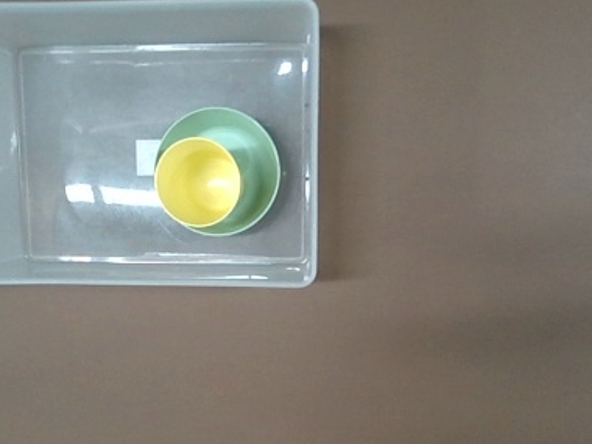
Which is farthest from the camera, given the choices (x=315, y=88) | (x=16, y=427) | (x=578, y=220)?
(x=16, y=427)

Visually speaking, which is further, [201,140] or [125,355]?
[125,355]

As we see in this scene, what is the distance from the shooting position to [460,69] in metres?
0.60

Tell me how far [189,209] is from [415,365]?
27.8cm

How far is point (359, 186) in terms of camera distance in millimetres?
613

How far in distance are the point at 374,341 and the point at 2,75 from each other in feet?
1.50

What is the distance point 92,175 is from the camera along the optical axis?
2.059 feet

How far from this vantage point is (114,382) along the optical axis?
0.63 metres

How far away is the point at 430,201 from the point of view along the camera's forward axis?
608 mm

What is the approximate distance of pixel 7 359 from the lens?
0.64m

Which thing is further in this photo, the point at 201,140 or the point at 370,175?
the point at 370,175

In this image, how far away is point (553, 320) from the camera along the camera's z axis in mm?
603

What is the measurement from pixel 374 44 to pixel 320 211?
17.0cm

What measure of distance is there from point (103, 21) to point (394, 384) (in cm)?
44.5

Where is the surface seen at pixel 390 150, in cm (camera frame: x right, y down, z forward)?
(9.4, -7.0, 61.0)

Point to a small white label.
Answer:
(147, 155)

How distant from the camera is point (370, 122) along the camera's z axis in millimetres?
610

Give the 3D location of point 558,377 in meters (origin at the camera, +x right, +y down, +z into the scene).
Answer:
(0.271, 0.160, 0.604)
